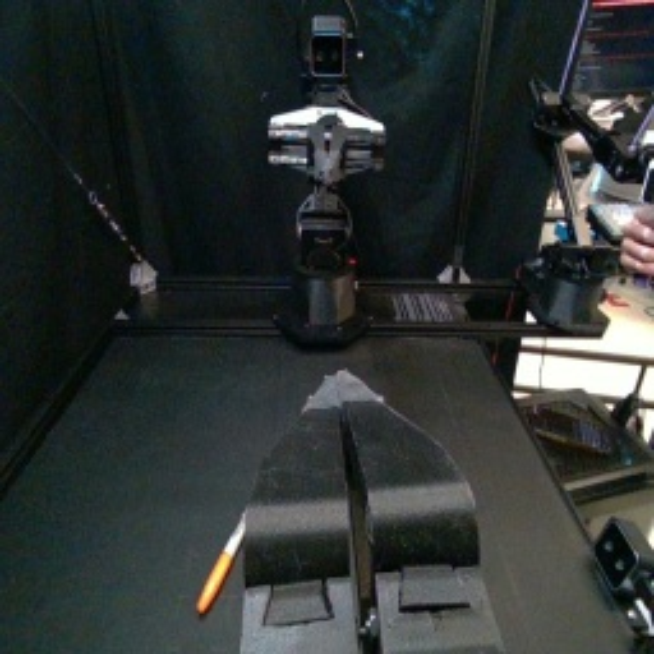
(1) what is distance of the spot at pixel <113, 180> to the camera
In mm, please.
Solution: Roughly 845 millimetres
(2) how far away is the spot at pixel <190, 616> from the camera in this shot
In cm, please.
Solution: Roughly 39.7 centimetres
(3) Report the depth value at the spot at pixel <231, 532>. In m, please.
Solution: Roughly 0.465 metres
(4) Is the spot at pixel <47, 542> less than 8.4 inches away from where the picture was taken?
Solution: No
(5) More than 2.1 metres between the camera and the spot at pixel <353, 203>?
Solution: No
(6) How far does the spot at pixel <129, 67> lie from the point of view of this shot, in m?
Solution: Roughly 0.834 metres
